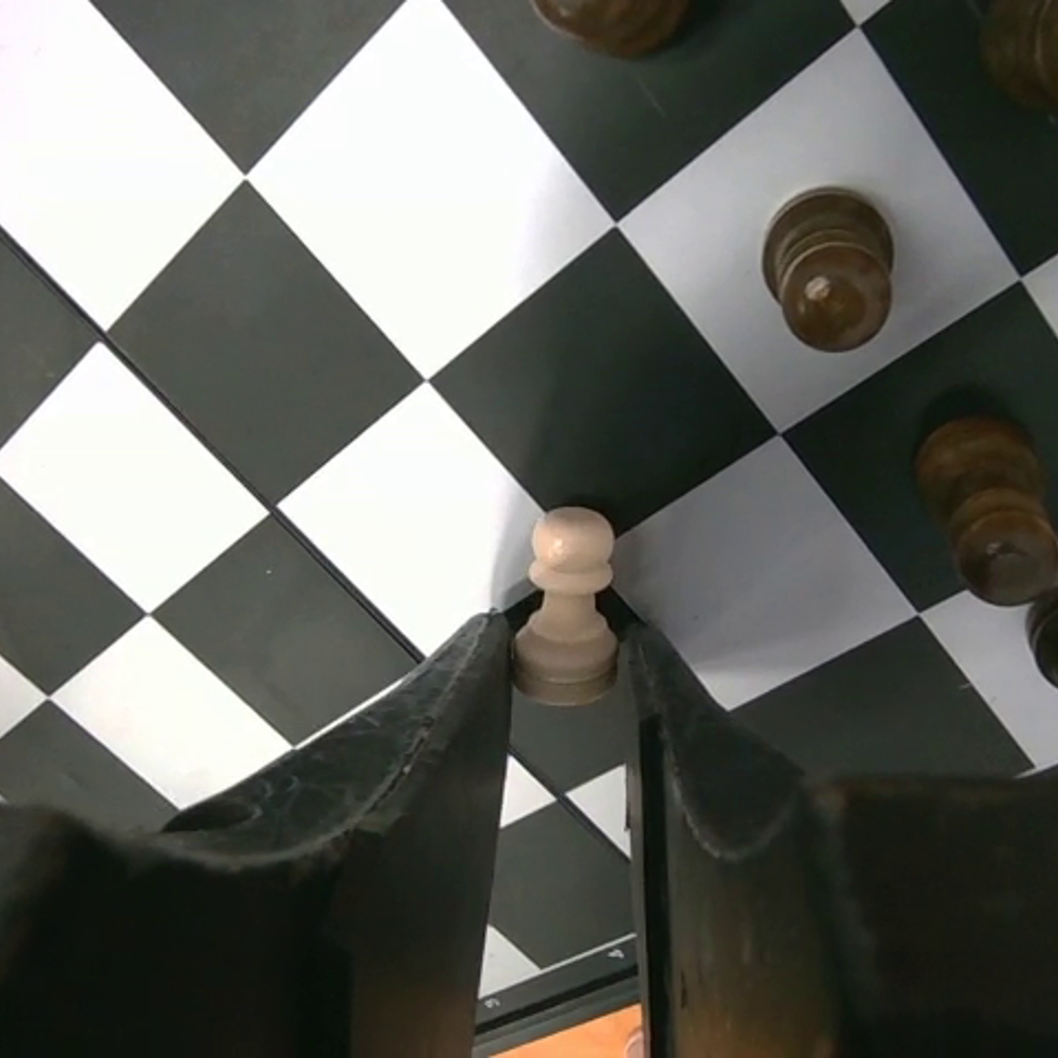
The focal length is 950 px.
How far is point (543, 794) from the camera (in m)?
0.170
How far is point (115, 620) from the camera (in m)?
0.168
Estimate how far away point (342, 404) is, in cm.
13.9
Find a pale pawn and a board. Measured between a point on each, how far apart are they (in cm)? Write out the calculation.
Pale pawn: at (567, 640), depth ~ 13.8 cm
Board: at (192, 303), depth ~ 13.5 cm
Gap in the image plane ~ 7.2 cm
Depth gap = 13.8 - 13.5 = 0.3 cm
Distance = sqrt(gap in the image plane**2 + depth gap**2) = sqrt(7.2**2 + 0.3**2) = 7.2 cm
